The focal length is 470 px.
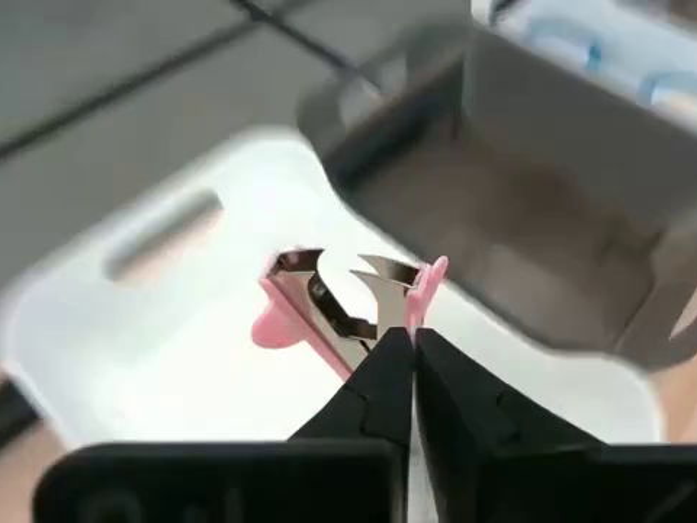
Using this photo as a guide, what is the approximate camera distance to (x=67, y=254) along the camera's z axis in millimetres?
177

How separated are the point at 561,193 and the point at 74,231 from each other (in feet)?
4.434

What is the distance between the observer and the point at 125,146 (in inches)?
58.89

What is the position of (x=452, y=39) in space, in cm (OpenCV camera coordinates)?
(6.4, -13.6, 28.6)

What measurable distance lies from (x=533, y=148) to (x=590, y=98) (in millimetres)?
52

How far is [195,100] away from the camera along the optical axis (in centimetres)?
160.7

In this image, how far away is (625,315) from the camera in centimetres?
25.1

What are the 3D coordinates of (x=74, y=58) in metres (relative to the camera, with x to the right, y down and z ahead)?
(-0.980, -0.727, 1.730)

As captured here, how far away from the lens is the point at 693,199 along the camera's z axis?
0.782 ft

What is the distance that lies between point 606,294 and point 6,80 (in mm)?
2031

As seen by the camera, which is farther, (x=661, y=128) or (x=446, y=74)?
(x=446, y=74)

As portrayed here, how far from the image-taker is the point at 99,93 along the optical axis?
1631 mm

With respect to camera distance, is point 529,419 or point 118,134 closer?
point 529,419

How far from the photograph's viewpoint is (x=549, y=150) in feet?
0.946

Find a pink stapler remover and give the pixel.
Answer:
(339,297)

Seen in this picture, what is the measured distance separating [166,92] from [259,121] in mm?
365

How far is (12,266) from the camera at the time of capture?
1.258 meters

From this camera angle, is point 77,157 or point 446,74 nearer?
point 446,74
